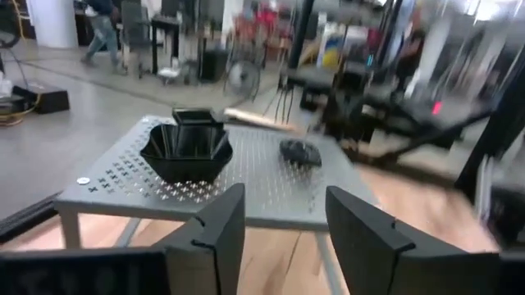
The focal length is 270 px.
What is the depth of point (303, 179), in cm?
34.5
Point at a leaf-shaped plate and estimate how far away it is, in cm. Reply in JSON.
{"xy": [303, 153], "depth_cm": 38.9}
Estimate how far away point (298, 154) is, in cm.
38.5
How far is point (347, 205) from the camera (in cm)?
8.5
